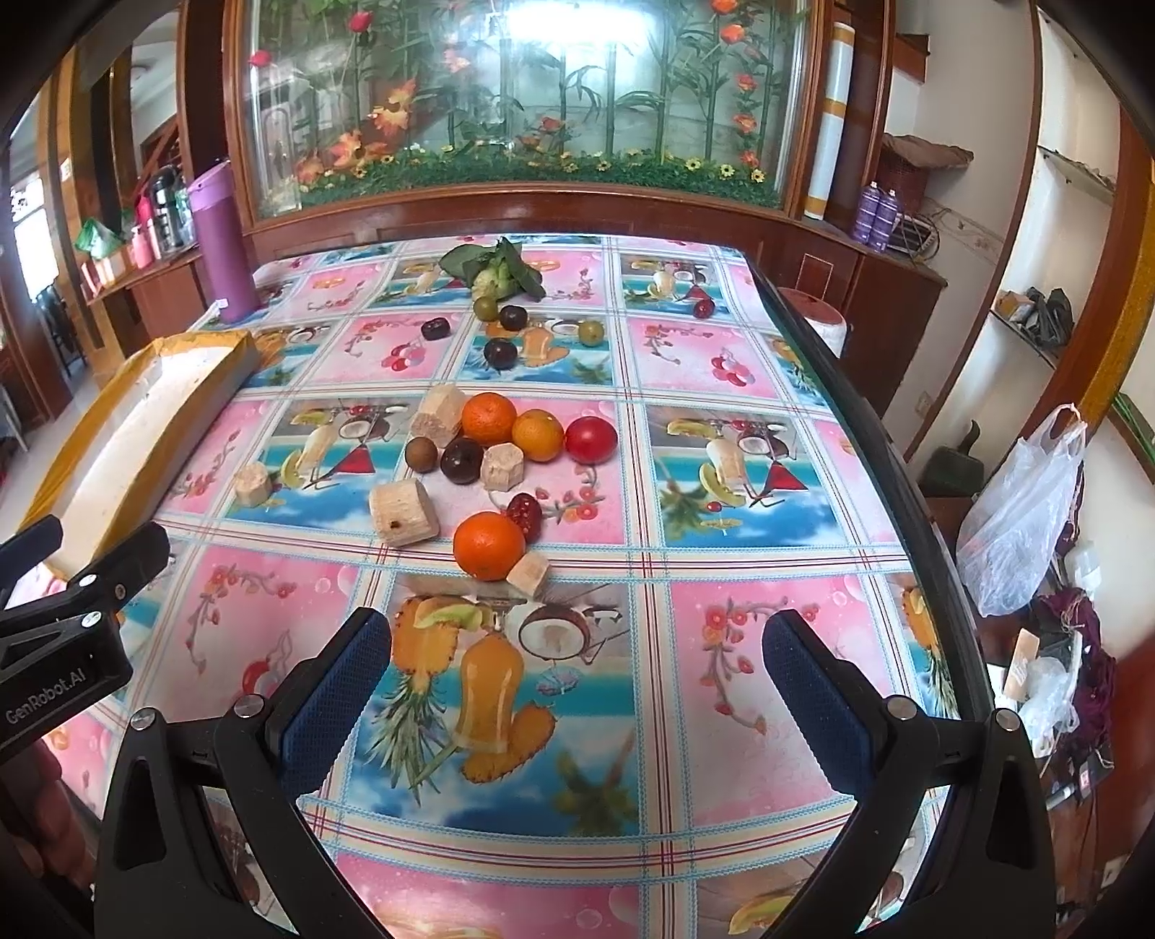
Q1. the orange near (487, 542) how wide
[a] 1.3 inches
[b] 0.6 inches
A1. [a] 1.3 inches

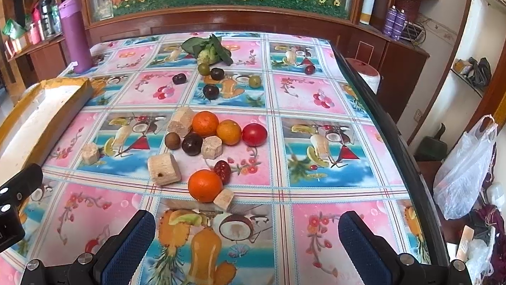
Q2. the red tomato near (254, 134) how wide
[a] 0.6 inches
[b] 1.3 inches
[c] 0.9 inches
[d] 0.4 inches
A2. [b] 1.3 inches

